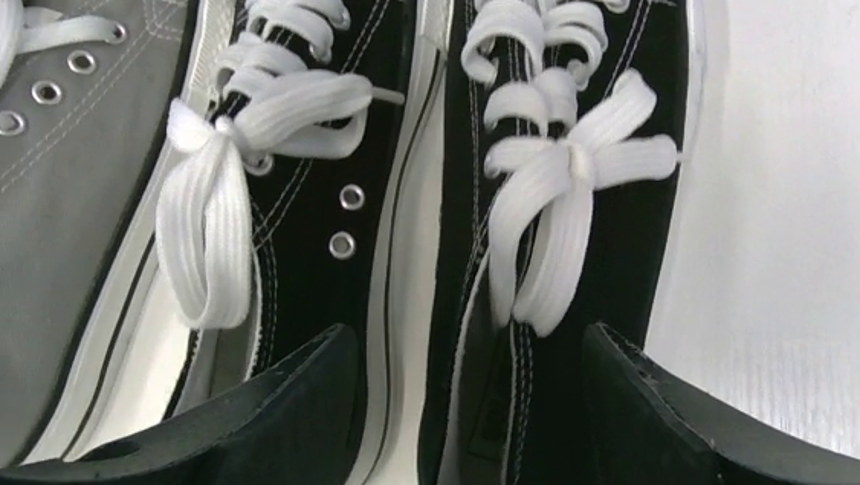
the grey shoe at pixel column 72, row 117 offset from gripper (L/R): left by 14 cm
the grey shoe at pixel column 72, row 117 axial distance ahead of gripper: 10 cm
